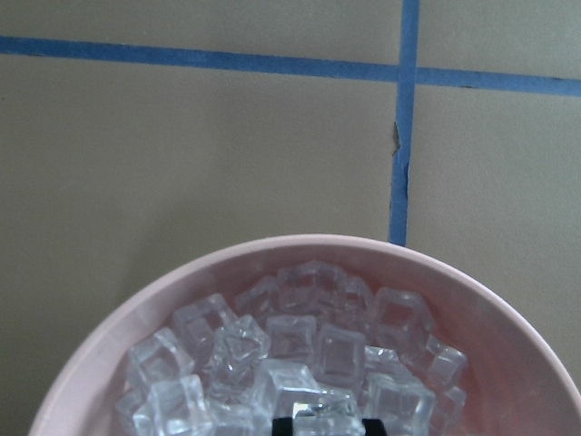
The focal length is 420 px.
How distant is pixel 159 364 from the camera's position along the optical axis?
176mm

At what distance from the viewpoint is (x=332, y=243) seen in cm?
14.0

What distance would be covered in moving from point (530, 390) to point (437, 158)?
131mm

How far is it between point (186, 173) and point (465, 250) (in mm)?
166

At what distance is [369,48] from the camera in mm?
245

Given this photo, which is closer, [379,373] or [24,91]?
[379,373]

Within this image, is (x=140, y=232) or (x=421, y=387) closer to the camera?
(x=421, y=387)

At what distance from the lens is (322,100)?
0.243 metres

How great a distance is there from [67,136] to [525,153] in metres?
0.264

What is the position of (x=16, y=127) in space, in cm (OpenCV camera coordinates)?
(-15.6, -5.0, 23.7)

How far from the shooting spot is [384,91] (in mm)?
245

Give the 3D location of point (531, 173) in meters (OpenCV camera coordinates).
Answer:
(0.141, -0.025, 0.246)

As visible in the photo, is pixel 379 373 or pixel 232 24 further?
pixel 232 24

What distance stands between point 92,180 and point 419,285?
0.184m

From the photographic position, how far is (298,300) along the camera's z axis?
0.617 ft

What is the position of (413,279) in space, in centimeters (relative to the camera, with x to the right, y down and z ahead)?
(4.8, 2.5, 16.6)

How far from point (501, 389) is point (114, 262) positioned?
0.203 m

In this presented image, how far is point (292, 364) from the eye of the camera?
7.10 inches

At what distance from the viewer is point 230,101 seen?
0.793ft

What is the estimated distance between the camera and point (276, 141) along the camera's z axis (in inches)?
9.51

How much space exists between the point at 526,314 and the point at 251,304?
16.3cm
